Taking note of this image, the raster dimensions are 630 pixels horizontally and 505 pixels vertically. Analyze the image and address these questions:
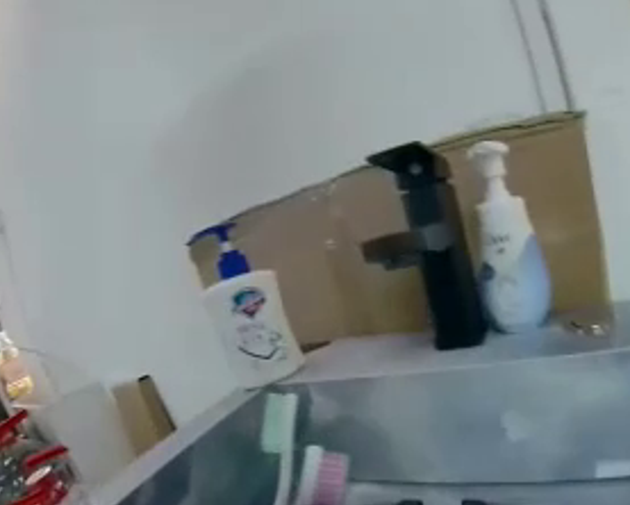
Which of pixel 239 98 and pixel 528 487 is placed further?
pixel 239 98

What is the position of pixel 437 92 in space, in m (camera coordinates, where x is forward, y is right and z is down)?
(0.387, 0.134, -0.197)

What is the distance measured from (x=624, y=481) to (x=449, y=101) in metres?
0.443

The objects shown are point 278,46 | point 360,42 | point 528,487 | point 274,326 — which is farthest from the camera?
point 278,46

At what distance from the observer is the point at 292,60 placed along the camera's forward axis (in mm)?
489

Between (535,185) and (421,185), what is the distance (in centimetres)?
13.4

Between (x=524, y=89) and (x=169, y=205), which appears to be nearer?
(x=524, y=89)

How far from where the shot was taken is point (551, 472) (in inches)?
8.07

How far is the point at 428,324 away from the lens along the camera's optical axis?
38.8 centimetres

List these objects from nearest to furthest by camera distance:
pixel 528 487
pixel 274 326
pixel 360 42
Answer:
pixel 528 487
pixel 274 326
pixel 360 42

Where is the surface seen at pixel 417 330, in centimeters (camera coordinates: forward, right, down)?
(39.2, 12.0, 9.3)

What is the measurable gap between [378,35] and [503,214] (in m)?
0.300

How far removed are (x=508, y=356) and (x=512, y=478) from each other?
12.4cm

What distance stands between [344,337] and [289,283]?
11.6cm

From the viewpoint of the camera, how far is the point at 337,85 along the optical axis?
457mm

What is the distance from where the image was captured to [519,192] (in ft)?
1.031

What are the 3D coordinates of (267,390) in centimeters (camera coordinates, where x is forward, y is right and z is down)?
(35.7, -5.6, 14.2)

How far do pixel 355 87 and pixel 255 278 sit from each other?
27.2cm

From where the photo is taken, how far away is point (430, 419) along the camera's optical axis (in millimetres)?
264

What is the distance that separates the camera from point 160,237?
0.694 m

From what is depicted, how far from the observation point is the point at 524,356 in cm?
22.0

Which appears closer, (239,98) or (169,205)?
(239,98)

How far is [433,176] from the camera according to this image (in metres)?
0.274
